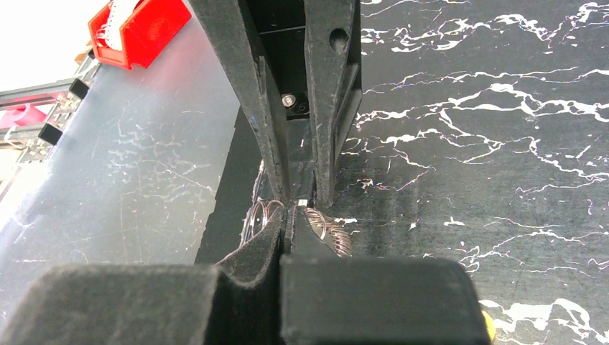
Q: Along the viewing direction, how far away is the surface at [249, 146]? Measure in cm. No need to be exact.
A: 40 cm
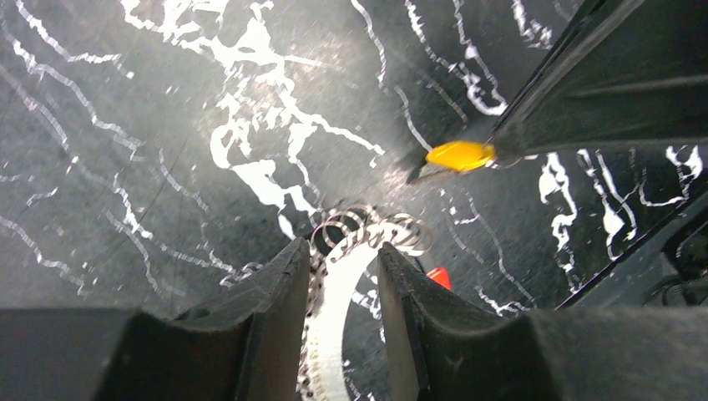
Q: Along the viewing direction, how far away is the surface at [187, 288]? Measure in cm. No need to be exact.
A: 19 cm
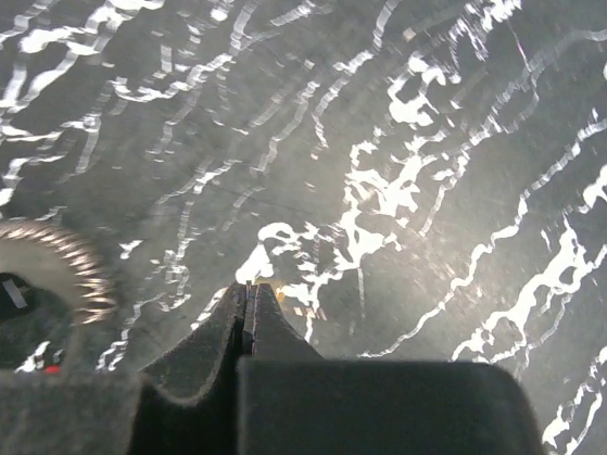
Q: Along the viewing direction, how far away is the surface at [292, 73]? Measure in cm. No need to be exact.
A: 30 cm
